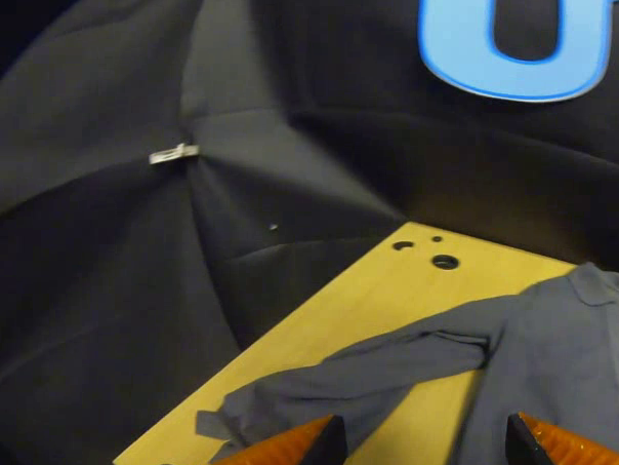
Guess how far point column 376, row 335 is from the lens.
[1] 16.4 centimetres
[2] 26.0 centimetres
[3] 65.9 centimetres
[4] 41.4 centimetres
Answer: [4]
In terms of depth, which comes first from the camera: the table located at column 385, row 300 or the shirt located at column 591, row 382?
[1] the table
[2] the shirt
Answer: [2]
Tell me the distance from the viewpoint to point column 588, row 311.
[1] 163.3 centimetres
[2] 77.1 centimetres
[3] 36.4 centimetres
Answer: [3]
